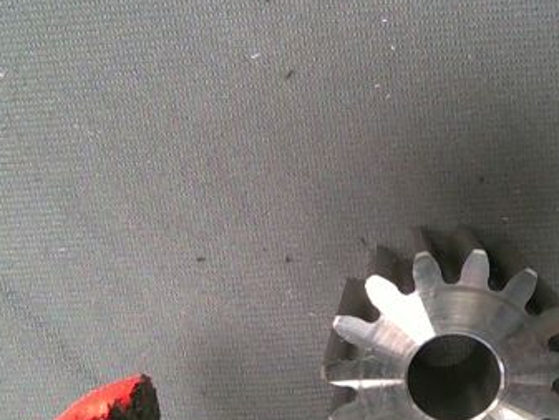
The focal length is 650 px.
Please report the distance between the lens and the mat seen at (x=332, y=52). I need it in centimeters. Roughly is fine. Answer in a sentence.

From the viewpoint of this photo, the mat seen at (x=332, y=52) is 12 cm away.

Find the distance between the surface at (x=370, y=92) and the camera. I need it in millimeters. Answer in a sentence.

The z-distance from the camera to the surface at (x=370, y=92) is 116 mm.

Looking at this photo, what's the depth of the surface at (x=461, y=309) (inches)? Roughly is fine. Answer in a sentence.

The distance from the camera to the surface at (x=461, y=309) is 4 in.

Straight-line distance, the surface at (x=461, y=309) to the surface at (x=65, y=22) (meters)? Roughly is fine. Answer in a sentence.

The straight-line distance between the surface at (x=461, y=309) and the surface at (x=65, y=22) is 0.09 m.

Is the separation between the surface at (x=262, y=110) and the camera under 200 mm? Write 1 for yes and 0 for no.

1

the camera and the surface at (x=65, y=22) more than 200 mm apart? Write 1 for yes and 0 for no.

0

